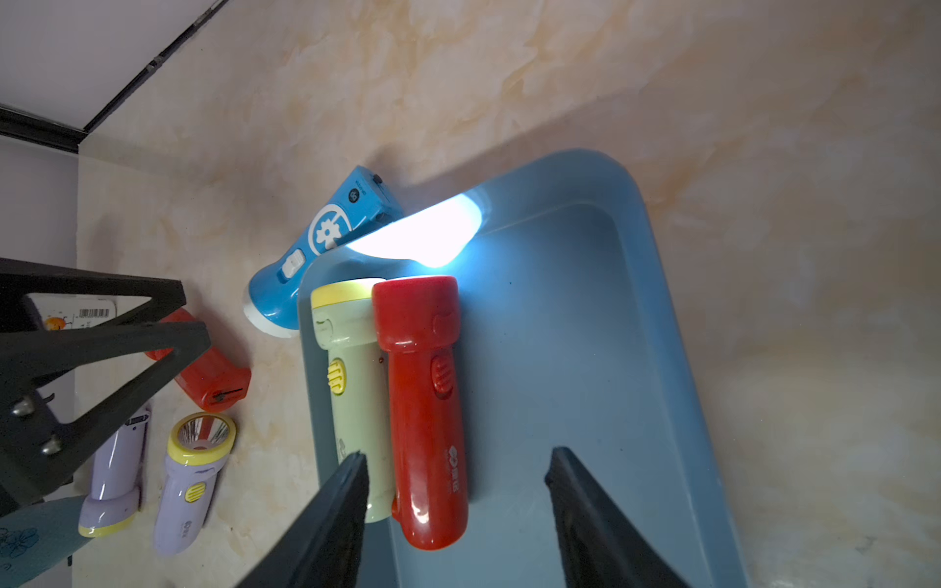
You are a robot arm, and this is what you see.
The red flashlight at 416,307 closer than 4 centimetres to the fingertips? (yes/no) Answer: No
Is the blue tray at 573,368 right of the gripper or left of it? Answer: Looks like right.
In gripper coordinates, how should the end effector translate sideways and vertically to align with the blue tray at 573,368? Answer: Shift 5.6 centimetres right and 2.1 centimetres down.
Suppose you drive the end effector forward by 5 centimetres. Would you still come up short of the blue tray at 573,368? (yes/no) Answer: Yes
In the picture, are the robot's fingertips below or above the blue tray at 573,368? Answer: The robot's fingertips appear below the blue tray at 573,368 in the picture.
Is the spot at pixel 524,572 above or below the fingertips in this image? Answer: The spot at pixel 524,572 appears below the fingertips in the image.
